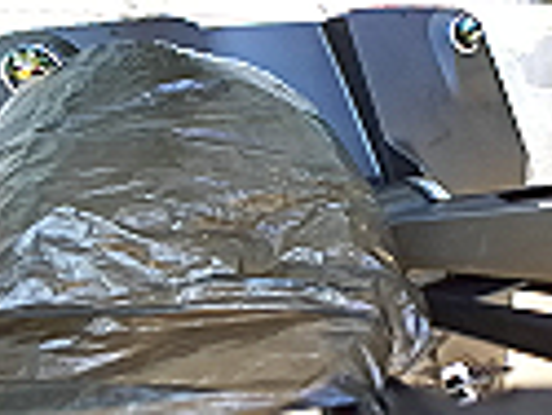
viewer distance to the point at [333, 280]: 14 cm
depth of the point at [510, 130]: 57 cm
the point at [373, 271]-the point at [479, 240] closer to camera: the point at [373, 271]
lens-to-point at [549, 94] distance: 102 cm
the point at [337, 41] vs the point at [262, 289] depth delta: 40 cm
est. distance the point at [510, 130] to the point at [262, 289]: 57 cm
